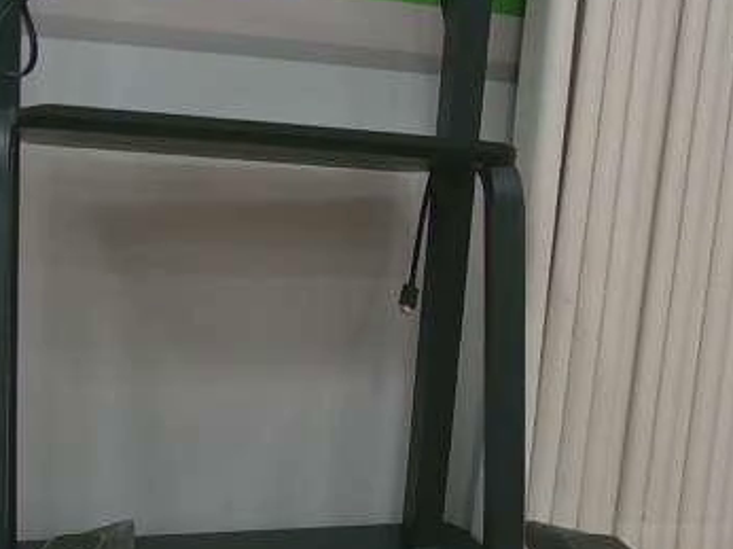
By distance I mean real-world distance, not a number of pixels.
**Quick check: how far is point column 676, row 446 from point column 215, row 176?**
The segment joining point column 676, row 446 and point column 215, row 176 has a length of 27.4 inches.

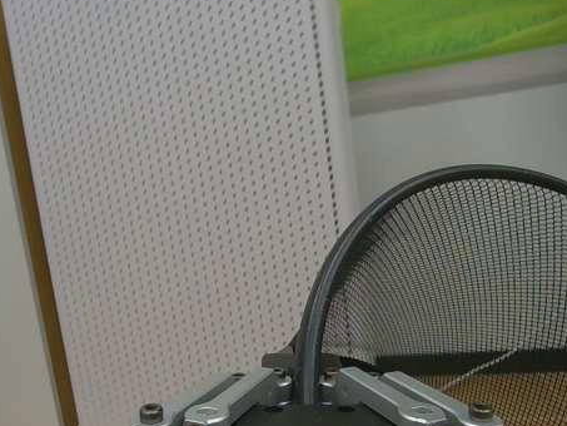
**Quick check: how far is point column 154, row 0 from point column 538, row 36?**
The segment joining point column 154, row 0 and point column 538, row 36 has a length of 33.3 inches.

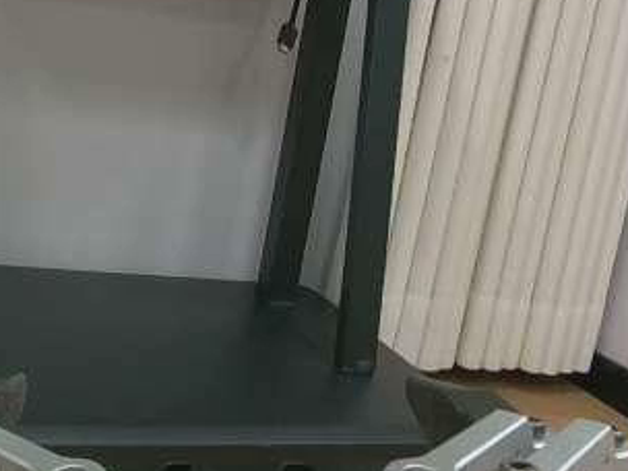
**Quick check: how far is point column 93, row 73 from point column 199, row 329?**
The segment joining point column 93, row 73 and point column 199, row 329 has a length of 14.0 inches.

